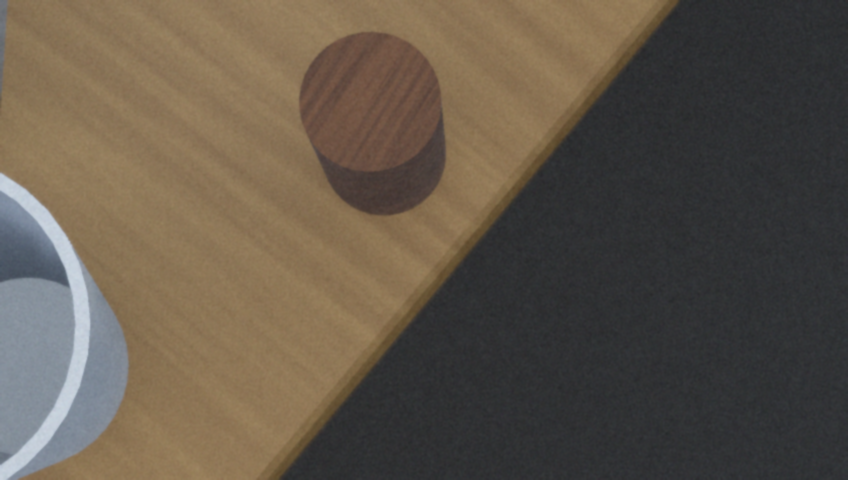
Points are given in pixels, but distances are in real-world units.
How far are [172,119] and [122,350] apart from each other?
6.5 cm

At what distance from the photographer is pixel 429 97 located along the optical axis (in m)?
0.449

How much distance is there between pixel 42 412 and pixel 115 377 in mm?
40

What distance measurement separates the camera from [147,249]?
0.515 m

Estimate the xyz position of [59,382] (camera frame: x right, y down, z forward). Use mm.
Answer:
(-93, 36, 507)

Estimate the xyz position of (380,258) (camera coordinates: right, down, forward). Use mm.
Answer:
(-11, 5, 513)

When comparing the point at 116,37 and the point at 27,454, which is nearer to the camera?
the point at 27,454

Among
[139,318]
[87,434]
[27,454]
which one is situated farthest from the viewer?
[139,318]

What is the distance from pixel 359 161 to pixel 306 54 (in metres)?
0.081

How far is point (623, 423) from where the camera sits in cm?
130.1

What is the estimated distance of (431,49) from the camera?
1.706 ft

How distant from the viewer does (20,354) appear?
1.667 feet

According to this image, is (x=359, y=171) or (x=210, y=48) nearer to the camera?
(x=359, y=171)

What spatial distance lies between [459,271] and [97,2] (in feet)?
2.643

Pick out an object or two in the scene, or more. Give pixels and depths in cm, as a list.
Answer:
- cylinder (375, 122): 44.9 cm

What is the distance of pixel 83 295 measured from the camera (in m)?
0.405

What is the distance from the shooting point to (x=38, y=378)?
0.507m

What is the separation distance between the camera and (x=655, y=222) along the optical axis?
1.319 metres
